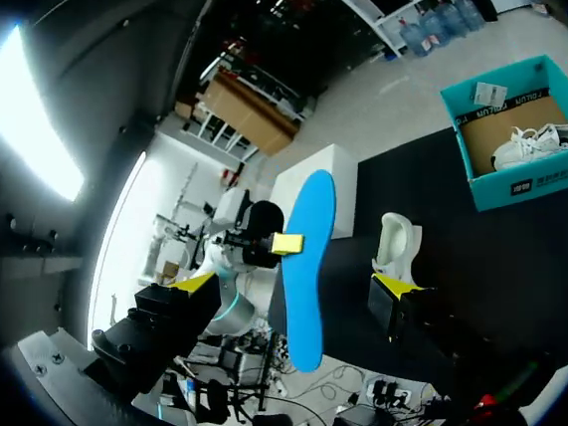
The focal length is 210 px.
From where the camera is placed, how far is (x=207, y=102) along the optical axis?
10.717ft

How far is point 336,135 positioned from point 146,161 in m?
4.210

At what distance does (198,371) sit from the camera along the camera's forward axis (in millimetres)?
1835

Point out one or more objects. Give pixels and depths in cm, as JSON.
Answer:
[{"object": "insole", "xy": [304, 267], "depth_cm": 23.8}]

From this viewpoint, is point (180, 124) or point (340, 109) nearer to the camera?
point (340, 109)

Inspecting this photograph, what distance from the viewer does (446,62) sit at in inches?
47.81

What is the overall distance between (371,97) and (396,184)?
210.1cm

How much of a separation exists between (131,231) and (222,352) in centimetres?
355.3

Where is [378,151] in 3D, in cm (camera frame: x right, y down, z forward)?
(87.1, -56.3, 175.3)

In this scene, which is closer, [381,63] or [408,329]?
[408,329]

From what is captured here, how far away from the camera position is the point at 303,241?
0.251m

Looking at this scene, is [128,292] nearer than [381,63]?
No

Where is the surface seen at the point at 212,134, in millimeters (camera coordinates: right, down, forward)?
(-1806, -1918, 4786)

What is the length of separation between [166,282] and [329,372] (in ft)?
11.745

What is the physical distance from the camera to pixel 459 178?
409 millimetres

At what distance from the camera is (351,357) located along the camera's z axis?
1.560ft

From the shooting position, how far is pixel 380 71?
2.103m

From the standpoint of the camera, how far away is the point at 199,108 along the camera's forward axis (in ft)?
13.265
